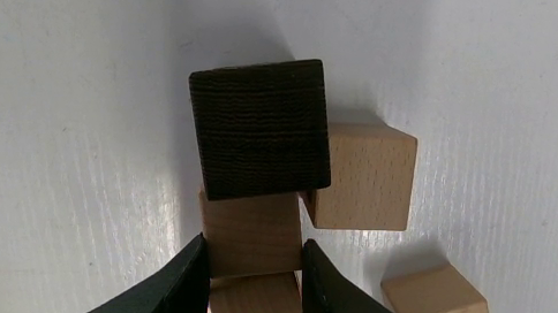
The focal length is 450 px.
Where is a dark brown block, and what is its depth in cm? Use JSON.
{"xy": [258, 114], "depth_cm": 10.0}
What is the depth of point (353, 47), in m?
0.15
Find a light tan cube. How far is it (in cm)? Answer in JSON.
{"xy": [256, 310], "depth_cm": 14.3}
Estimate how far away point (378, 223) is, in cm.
14.1
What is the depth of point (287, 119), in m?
0.10
